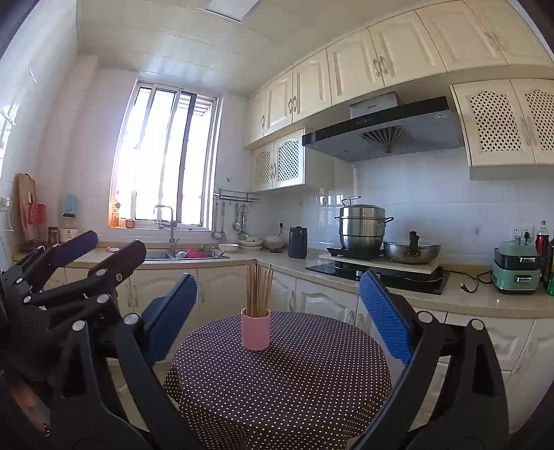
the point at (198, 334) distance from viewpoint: 52.8 centimetres
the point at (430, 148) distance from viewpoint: 99.3 centimetres
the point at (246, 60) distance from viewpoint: 140.4 centimetres
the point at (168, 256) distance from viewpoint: 136.4 centimetres
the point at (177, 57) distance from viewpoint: 124.6 centimetres
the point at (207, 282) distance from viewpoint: 118.3 centimetres
